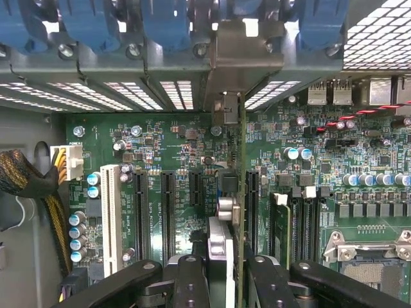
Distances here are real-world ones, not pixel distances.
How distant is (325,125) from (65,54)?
15.6 centimetres

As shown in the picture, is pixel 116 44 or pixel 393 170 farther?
pixel 393 170

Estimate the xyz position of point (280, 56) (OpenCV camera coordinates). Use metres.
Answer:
(0.023, -0.031, 0.076)

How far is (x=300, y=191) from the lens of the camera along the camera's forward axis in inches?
6.81

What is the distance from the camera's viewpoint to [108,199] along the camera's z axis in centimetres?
17.7

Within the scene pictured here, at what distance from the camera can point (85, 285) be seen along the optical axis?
0.187 meters

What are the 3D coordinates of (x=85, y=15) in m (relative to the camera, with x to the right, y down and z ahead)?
(-0.029, -0.035, 0.062)

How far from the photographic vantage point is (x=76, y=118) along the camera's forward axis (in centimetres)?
18.3

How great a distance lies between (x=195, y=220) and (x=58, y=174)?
9.7 centimetres

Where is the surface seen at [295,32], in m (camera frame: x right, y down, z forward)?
(0.027, -0.037, 0.075)

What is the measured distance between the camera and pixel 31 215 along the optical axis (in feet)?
0.474

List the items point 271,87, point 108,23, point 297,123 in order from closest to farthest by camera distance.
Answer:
point 108,23
point 271,87
point 297,123

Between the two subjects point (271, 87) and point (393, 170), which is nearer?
point (271, 87)

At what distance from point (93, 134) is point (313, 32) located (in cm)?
16.2

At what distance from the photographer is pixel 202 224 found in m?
0.190

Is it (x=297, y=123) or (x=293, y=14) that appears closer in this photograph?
(x=293, y=14)

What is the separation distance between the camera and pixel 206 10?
0.233ft

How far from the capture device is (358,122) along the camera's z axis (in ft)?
0.621

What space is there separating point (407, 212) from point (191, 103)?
0.595ft

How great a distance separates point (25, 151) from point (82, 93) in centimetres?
7.2

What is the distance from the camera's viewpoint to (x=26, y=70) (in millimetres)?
77

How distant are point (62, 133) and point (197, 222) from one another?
0.395ft

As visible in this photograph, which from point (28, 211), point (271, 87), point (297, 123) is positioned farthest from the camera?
point (297, 123)
